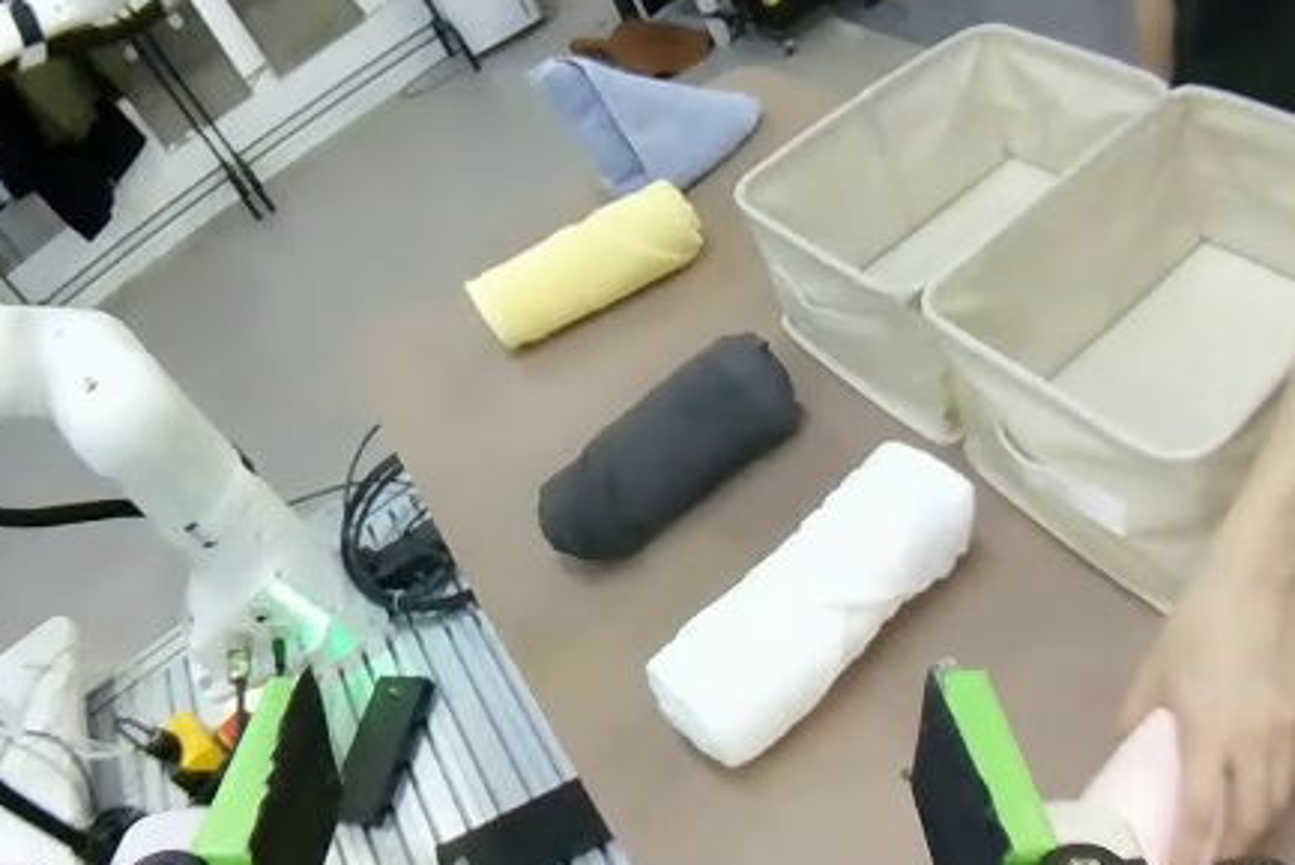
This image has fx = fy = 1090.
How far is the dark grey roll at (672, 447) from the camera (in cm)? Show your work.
Real size: about 20.7 cm
Edges: (551, 540), (782, 365)
Apparent size = sqrt((782 - 551)^2 + (540 - 365)^2) = 290 px
Depth = focal length * real size / apparent size = 1090 * 20.7 / 290 = 77.8 cm
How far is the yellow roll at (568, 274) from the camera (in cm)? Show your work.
Real size: about 20.9 cm
Edges: (486, 316), (692, 213)
Apparent size = sqrt((692 - 486)^2 + (316 - 213)^2) = 230 px
Depth = focal length * real size / apparent size = 1090 * 20.9 / 230 = 99.0 cm
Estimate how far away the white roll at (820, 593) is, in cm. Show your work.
Real size: about 21.9 cm
Edges: (681, 733), (946, 468)
Apparent size = sqrt((946 - 681)^2 + (733 - 468)^2) = 375 px
Depth = focal length * real size / apparent size = 1090 * 21.9 / 375 = 63.7 cm
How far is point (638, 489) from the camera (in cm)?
75.6
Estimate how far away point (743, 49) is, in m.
3.253
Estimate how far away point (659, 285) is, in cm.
100.9
